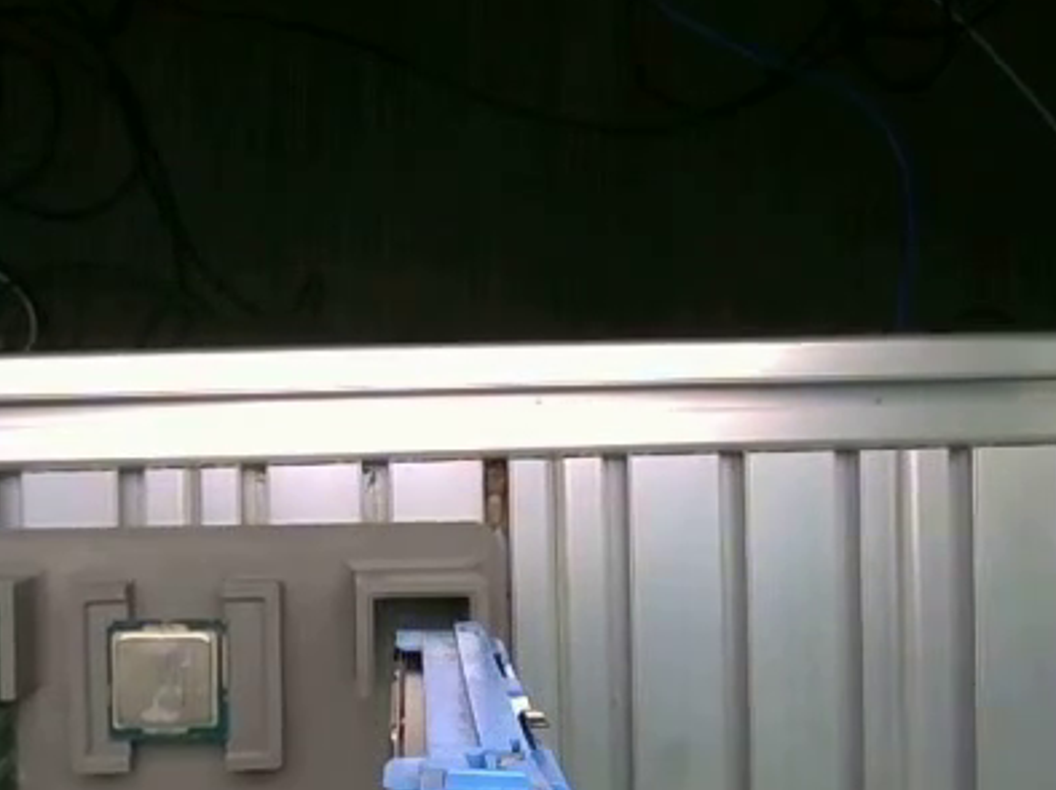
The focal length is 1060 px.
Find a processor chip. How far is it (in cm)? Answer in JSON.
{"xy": [167, 681], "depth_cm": 32.7}
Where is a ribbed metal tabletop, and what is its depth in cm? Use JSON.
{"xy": [899, 694], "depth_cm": 36.2}
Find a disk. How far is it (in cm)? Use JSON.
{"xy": [470, 721], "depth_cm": 17.1}
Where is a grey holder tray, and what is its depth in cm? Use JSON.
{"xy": [312, 571], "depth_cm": 34.0}
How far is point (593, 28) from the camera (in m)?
1.20
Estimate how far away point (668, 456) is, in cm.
35.7
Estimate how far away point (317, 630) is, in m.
0.34
